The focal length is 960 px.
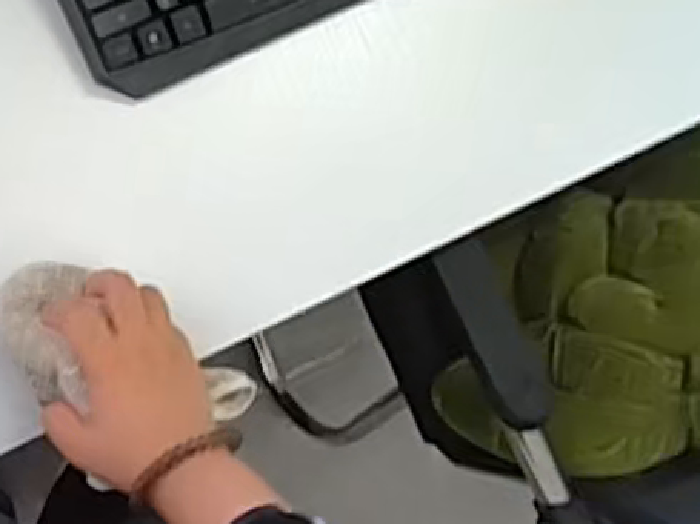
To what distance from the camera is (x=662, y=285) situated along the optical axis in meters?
0.957

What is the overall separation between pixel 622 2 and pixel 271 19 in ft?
0.795

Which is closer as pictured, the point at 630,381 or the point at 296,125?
the point at 296,125

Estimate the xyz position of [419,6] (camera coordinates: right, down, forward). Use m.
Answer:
(0.039, -0.173, 0.693)

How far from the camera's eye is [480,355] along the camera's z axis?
2.642 ft

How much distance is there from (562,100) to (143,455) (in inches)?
14.82

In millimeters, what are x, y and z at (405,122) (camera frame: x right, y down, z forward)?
(30, -94, 682)

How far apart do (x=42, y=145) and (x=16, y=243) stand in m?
0.067

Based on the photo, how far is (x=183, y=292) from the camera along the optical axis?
24.95 inches

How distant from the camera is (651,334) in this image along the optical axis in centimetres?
96.5

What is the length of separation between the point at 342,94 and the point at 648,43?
0.698 ft

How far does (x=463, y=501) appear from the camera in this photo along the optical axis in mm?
1518

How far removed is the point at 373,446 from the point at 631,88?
0.904 metres

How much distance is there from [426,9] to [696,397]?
0.422 m

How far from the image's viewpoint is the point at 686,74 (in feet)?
2.460

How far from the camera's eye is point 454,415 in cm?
94.0

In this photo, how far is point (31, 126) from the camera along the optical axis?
599mm

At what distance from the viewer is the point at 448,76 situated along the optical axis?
2.282 ft

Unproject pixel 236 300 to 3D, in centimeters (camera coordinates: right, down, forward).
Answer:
(-7.7, 2.5, 64.4)
